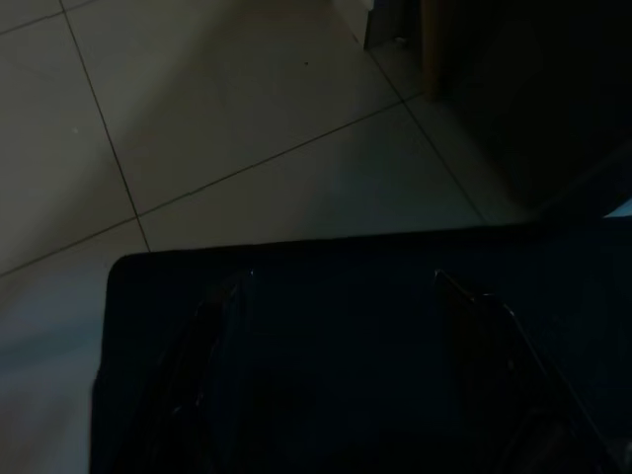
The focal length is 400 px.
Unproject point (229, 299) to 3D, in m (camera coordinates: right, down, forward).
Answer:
(-0.021, 0.014, 0.091)

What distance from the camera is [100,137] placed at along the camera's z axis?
2.905 feet

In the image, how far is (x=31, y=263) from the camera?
0.817 meters

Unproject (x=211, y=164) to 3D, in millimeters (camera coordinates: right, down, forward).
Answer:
(-233, -160, 854)

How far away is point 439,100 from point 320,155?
0.979ft

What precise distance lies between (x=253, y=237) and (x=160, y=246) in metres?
0.193

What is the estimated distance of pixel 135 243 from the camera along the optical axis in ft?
2.670

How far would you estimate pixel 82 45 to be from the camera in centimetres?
95.8

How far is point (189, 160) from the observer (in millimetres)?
859

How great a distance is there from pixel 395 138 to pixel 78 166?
2.311 feet

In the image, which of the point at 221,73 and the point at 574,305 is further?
the point at 221,73

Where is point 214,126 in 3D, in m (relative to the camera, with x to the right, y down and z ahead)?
(-0.234, -0.249, 0.879)

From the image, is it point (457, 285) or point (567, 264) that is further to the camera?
point (567, 264)

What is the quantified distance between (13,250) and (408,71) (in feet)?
3.114

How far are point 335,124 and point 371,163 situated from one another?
120mm

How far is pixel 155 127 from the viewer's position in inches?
34.80

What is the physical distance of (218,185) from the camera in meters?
0.842

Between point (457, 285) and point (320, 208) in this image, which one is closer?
point (457, 285)

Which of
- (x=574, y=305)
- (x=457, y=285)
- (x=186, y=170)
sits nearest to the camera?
(x=457, y=285)

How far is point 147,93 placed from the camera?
2.983 feet

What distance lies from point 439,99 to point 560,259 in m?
0.420

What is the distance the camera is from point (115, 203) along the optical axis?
0.841m

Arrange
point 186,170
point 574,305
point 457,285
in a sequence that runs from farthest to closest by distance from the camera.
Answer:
point 186,170 → point 574,305 → point 457,285
